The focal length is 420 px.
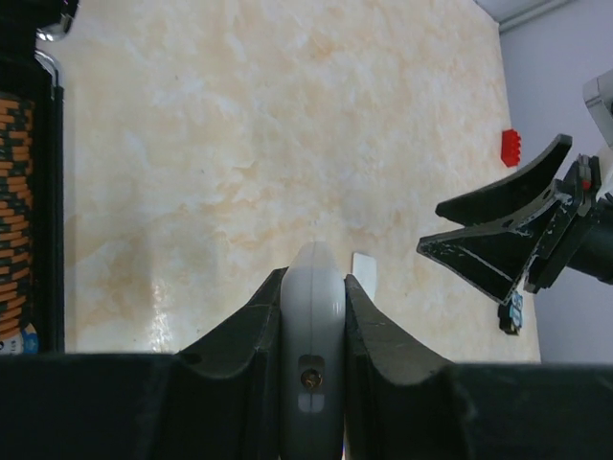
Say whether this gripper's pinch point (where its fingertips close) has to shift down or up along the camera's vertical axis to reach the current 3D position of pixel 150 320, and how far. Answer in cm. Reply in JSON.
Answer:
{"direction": "down", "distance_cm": 4.1}

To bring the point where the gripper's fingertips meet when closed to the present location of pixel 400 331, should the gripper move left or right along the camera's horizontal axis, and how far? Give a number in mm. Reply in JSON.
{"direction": "right", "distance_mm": 20}

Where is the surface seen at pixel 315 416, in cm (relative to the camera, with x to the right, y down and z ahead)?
(0.2, 4.3, 9.5)

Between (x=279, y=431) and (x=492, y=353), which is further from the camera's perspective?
(x=492, y=353)

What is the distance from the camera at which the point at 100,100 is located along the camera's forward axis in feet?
0.892

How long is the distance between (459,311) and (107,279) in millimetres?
460

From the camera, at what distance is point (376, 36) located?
512mm

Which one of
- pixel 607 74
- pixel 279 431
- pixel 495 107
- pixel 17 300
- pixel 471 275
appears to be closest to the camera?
pixel 279 431

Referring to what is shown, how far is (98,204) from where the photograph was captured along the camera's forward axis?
263mm

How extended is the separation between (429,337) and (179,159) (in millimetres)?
366

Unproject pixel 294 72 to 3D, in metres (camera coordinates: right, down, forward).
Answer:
(-0.012, -0.154, 0.403)

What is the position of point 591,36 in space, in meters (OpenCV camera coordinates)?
(0.542, -0.367, 0.770)

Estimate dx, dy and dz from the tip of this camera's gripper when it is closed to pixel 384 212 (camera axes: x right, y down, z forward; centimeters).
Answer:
(8.8, -4.0, 32.6)

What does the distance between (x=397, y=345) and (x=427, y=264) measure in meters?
0.461

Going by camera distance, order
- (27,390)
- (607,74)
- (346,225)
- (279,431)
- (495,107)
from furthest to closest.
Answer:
(495,107) > (346,225) > (607,74) > (279,431) > (27,390)

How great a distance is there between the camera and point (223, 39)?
1.143ft

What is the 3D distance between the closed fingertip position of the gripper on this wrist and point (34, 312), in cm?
15.3

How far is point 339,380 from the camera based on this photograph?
0.321 feet

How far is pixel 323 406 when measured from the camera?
0.312 feet

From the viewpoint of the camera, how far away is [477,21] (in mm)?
757

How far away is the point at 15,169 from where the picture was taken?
0.199m

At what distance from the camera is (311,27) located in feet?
1.406

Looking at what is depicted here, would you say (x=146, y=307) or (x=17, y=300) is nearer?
(x=17, y=300)

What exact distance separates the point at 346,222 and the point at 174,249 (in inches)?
7.44

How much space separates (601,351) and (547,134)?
42.6cm

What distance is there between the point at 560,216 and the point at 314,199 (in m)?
0.208

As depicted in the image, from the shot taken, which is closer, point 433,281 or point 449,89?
point 433,281
